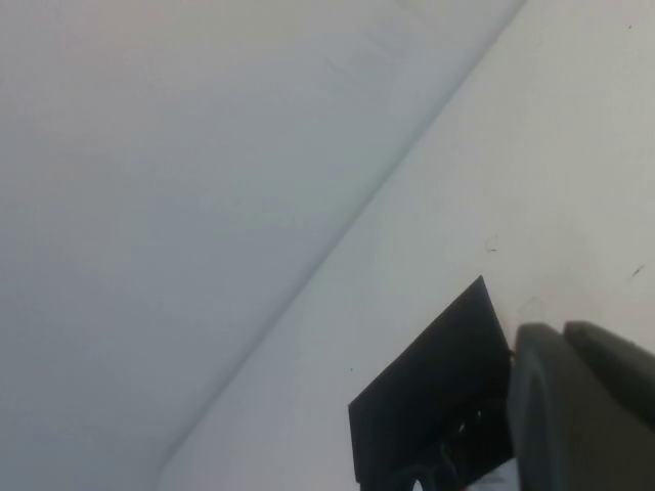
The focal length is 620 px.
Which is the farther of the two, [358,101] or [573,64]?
[358,101]

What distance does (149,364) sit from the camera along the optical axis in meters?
0.916

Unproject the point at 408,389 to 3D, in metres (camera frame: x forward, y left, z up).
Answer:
(0.444, -0.059, -0.093)

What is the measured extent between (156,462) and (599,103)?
876 mm

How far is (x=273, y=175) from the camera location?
0.767m

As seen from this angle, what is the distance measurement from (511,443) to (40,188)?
2.023 ft

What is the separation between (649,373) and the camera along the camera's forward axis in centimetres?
9.5

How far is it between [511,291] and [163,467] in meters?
0.787

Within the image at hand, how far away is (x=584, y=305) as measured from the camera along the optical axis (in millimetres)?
390

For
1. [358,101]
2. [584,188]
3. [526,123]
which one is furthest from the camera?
[358,101]

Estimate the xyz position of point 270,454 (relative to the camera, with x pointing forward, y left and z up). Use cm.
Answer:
(75.3, 6.6, -23.7)

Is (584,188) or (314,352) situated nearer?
(584,188)

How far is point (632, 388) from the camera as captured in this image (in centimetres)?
9.3

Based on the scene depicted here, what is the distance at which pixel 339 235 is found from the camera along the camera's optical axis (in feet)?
2.766

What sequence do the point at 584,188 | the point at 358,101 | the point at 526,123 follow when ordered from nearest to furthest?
1. the point at 584,188
2. the point at 526,123
3. the point at 358,101

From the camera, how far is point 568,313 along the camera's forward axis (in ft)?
1.312

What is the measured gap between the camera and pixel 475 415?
37.1 cm

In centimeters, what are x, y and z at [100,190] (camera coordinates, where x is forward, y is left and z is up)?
(74.4, 26.8, 8.1)

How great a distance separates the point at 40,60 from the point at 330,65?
0.305 meters

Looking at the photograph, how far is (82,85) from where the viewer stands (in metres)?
0.672

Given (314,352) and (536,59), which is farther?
(314,352)

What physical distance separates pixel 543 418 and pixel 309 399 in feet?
2.130

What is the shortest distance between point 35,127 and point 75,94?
0.061 meters
